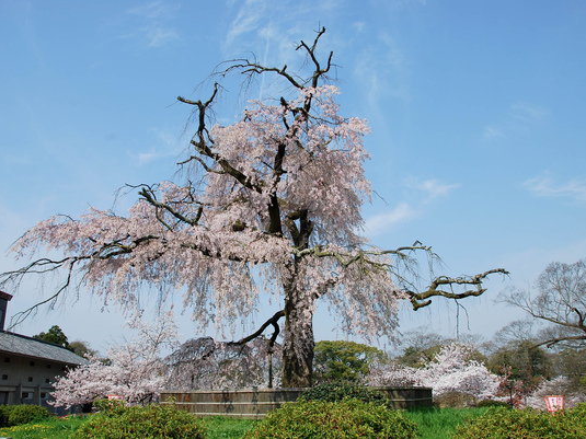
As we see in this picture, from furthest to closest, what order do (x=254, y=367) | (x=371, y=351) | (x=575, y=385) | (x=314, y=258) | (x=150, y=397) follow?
(x=371, y=351) > (x=575, y=385) > (x=150, y=397) > (x=254, y=367) > (x=314, y=258)

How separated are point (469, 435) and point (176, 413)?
12.6 ft

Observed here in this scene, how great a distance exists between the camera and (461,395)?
1058 inches

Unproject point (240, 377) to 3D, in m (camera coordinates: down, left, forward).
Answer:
(4.94, 1.65, 14.42)

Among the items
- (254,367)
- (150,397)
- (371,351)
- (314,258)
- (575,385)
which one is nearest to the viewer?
(314,258)

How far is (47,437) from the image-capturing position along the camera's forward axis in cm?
1027

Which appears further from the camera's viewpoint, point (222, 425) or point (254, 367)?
point (254, 367)

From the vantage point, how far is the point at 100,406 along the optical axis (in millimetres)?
6627

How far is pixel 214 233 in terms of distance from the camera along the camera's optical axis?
1225 cm

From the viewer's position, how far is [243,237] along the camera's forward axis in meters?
12.9

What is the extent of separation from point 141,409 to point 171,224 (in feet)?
28.4

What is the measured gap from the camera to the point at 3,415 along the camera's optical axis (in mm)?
16556

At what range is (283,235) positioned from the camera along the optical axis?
14.1m

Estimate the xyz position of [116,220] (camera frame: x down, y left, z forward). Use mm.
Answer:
(30, 5086, 13255)

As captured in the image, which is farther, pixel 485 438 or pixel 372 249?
pixel 372 249

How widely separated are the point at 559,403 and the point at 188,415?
444 inches

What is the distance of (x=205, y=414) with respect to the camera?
42.4ft

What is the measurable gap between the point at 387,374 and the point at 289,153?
14.5 m

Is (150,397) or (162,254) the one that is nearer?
(162,254)

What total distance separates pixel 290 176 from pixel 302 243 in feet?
7.25

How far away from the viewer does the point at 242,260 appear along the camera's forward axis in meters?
12.4

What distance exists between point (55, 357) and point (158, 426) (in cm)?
3166

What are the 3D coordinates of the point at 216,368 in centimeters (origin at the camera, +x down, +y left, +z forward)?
(462, 238, 1429)
